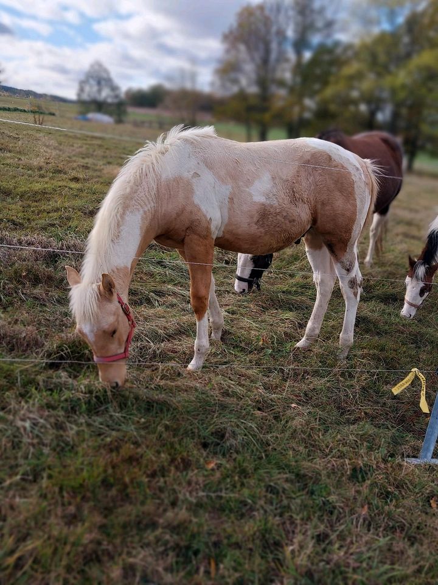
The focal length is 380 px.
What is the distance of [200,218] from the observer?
2.96 m

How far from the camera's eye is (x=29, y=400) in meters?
2.43

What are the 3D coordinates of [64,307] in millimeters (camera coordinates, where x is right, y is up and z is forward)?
(-1347, -130, 3318)

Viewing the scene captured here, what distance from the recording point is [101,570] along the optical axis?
5.88 feet

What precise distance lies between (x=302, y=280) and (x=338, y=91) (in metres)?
2.31

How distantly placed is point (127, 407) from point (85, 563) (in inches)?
37.3

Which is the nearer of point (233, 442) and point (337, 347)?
point (233, 442)

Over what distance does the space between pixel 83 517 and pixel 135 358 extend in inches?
52.4

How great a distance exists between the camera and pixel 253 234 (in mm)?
3273

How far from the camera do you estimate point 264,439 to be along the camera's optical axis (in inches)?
105

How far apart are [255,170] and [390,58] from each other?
136 centimetres

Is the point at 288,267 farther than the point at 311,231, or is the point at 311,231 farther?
the point at 288,267

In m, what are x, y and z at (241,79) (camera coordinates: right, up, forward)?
(0.19, 1.81, 3.23)

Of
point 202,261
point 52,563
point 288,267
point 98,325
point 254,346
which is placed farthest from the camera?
point 288,267

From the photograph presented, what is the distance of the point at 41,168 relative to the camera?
10.4 ft

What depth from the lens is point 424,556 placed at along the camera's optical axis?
217cm

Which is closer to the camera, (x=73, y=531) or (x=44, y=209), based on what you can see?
(x=73, y=531)

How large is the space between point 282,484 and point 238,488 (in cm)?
29

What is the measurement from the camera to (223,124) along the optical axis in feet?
11.4

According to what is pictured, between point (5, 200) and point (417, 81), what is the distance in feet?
11.5

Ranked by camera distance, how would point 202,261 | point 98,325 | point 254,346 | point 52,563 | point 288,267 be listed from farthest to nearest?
point 288,267 > point 254,346 > point 202,261 > point 98,325 > point 52,563

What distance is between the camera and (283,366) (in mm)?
3521

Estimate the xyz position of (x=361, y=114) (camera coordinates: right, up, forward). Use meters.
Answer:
(1.26, 1.57, 3.37)
